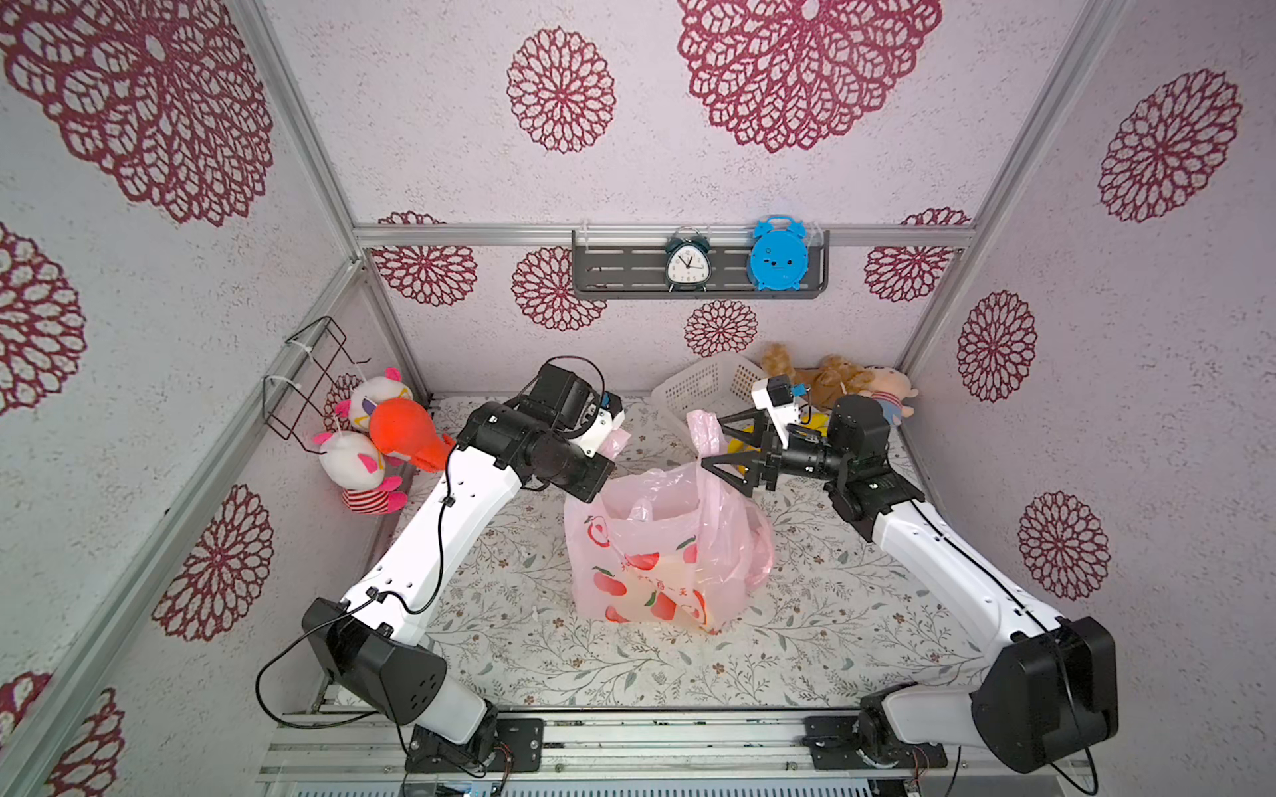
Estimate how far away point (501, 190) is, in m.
0.897
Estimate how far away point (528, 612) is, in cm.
89.2
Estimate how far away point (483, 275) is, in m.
1.028
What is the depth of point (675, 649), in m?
0.853
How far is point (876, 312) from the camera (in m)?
1.112
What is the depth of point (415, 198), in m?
0.906
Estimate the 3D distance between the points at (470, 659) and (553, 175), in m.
0.856
